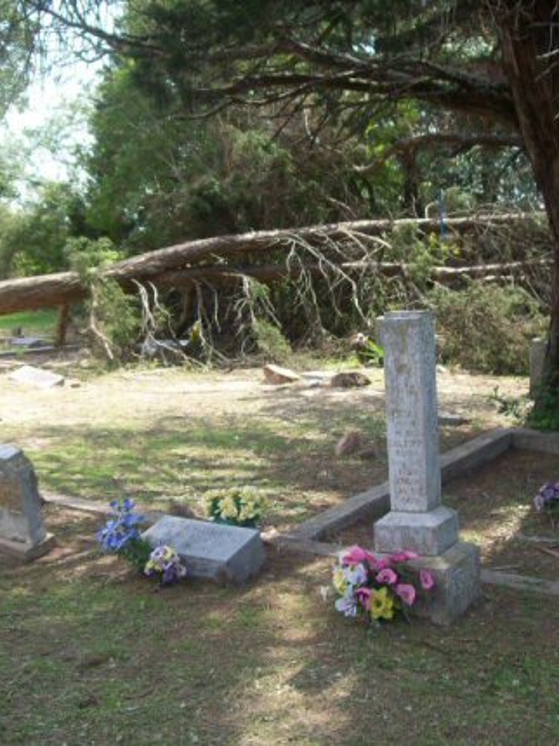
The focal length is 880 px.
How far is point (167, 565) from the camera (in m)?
4.867
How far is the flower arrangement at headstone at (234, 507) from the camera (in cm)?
541.0
